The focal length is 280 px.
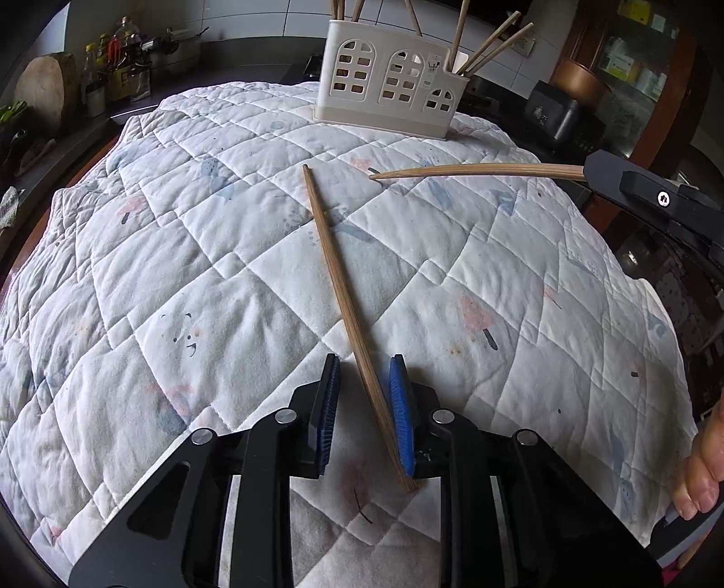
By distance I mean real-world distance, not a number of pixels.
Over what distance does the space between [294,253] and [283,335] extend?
2.17 inches

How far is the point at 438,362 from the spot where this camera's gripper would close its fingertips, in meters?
0.040

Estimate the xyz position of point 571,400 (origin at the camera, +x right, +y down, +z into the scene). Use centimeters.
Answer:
(13.9, 7.2, 13.9)

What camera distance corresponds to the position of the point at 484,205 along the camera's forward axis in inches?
10.12

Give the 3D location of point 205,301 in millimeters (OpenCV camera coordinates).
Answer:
(-85, 4, 131)

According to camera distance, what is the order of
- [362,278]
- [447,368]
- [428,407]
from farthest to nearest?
[362,278] > [447,368] > [428,407]

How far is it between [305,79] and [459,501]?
808mm

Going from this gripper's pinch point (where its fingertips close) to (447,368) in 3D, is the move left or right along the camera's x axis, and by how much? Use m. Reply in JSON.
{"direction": "right", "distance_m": 0.043}

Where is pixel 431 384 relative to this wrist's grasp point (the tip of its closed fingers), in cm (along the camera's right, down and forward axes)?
(3.3, 1.1, 0.1)

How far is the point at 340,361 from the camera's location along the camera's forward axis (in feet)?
0.428

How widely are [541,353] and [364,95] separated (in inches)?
13.29

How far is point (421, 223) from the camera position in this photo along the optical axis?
20.9 cm

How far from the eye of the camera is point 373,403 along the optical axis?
11.8 cm

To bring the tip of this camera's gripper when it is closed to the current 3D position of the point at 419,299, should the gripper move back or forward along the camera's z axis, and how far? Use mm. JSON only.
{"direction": "forward", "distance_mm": 32}

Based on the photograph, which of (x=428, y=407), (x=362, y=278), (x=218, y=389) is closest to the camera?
(x=428, y=407)

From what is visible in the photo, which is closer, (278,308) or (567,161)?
(278,308)

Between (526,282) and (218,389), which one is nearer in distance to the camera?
(218,389)

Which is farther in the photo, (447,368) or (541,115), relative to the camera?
(541,115)

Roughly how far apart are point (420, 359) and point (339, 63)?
331 millimetres

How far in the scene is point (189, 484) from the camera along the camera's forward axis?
4.3 cm

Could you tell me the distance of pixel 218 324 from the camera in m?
0.125

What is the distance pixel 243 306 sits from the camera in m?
0.134

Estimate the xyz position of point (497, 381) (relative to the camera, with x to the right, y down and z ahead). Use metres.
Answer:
(0.074, 0.050, 0.139)

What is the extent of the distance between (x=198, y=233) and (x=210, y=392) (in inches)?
4.23

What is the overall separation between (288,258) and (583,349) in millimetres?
230

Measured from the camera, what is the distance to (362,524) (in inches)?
3.37

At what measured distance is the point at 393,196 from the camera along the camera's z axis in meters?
0.225
